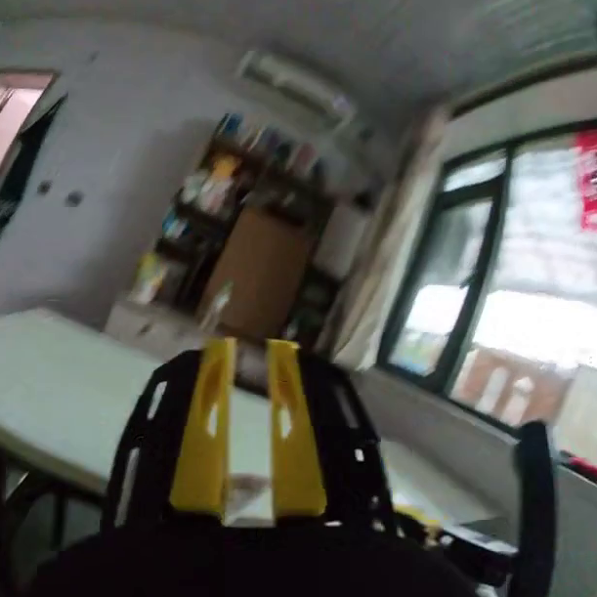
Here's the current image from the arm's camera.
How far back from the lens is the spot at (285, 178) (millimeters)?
It's 1952 mm away.
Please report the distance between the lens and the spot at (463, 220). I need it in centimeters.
I'd say 189.4 cm.
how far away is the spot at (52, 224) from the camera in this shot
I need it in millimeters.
1542 mm from the camera.
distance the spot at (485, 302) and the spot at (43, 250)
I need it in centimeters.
Close to 310.3 cm.
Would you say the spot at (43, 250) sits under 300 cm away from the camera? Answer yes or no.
yes
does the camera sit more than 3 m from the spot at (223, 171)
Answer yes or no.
no
